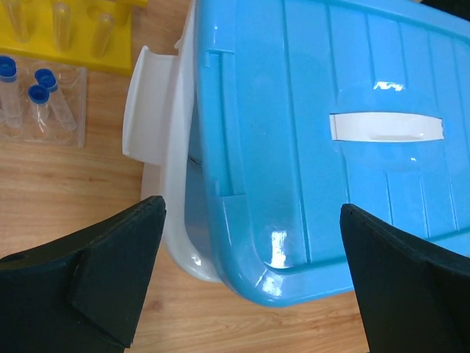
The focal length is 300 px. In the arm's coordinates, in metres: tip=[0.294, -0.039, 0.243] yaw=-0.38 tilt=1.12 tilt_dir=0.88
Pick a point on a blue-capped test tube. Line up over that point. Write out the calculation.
Blue-capped test tube: pixel (45, 77)
Where the gripper would land: (222, 208)
Offset right in the image ≈ -0.104 m
Offset up in the image ≈ 0.101 m
Image right, in the arm's axes = (cos(yaw), sin(yaw)) = (cos(-0.38), sin(-0.38)) = (0.929, -0.371)
Image up, in the arm's axes = (-sin(yaw), cos(yaw)) = (0.371, 0.929)
Move = offset right × image right + offset up × image up = -0.104 × (0.929, -0.371) + 0.101 × (0.371, 0.929) = (-0.059, 0.132) m
Target = tip + move = (0.294, -0.039) + (-0.059, 0.132) = (0.235, 0.093) m
Distance to move = √((-0.059)² + 0.132²) = 0.145 m
Lined up already (within 0.02 m)? 0.145 ≥ 0.02, so no
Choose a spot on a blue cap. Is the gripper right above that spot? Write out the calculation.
Blue cap: pixel (39, 93)
Where the gripper would land: (222, 208)
Offset right in the image ≈ -0.107 m
Offset up in the image ≈ 0.087 m
Image right, in the arm's axes = (cos(yaw), sin(yaw)) = (cos(-0.38), sin(-0.38)) = (0.929, -0.371)
Image up, in the arm's axes = (-sin(yaw), cos(yaw)) = (0.371, 0.929)
Move = offset right × image right + offset up × image up = -0.107 × (0.929, -0.371) + 0.087 × (0.371, 0.929) = (-0.067, 0.121) m
Target = tip + move = (0.294, -0.039) + (-0.067, 0.121) = (0.227, 0.082) m
Distance to move = √((-0.067)² + 0.121²) = 0.138 m
Lined up (within 0.02 m)? 0.138 ≥ 0.02, so no
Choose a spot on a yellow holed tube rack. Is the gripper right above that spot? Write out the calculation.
Yellow holed tube rack: pixel (45, 12)
Where the gripper would land: (222, 208)
Offset right in the image ≈ -0.117 m
Offset up in the image ≈ 0.191 m
Image right, in the arm's axes = (cos(yaw), sin(yaw)) = (cos(-0.38), sin(-0.38)) = (0.929, -0.371)
Image up, in the arm's axes = (-sin(yaw), cos(yaw)) = (0.371, 0.929)
Move = offset right × image right + offset up × image up = -0.117 × (0.929, -0.371) + 0.191 × (0.371, 0.929) = (-0.038, 0.221) m
Target = tip + move = (0.294, -0.039) + (-0.038, 0.221) = (0.256, 0.182) m
Distance to move = √((-0.038)² + 0.221²) = 0.224 m
Lined up (within 0.02 m)? 0.224 ≥ 0.02, so no
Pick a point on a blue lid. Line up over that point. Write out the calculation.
Blue lid: pixel (296, 56)
Where the gripper would land: (222, 208)
Offset right in the image ≈ 0.055 m
Offset up in the image ≈ 0.113 m
Image right, in the arm's axes = (cos(yaw), sin(yaw)) = (cos(-0.38), sin(-0.38)) = (0.929, -0.371)
Image up, in the arm's axes = (-sin(yaw), cos(yaw)) = (0.371, 0.929)
Move = offset right × image right + offset up × image up = 0.055 × (0.929, -0.371) + 0.113 × (0.371, 0.929) = (0.093, 0.085) m
Target = tip + move = (0.294, -0.039) + (0.093, 0.085) = (0.387, 0.046) m
Distance to move = √(0.093² + 0.085²) = 0.126 m
Lined up already (within 0.02 m)? 0.126 ≥ 0.02, so no
